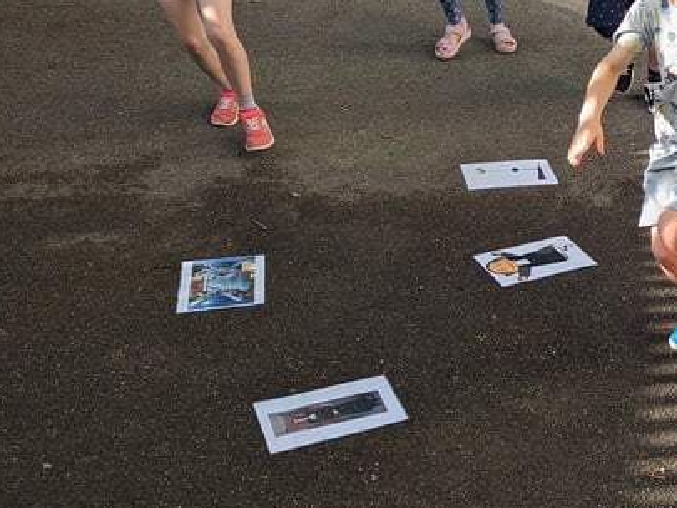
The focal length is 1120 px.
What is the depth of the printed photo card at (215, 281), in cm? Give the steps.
Edges: (177, 288), (265, 280)
Actual span ~ 35.3 cm
Apparent span = sqrt((265 - 177)**2 + (288 - 280)**2) = 88 px
Distance = focal length * actual span / apparent span = 1120 * 35.3 / 88 = 449.3 cm
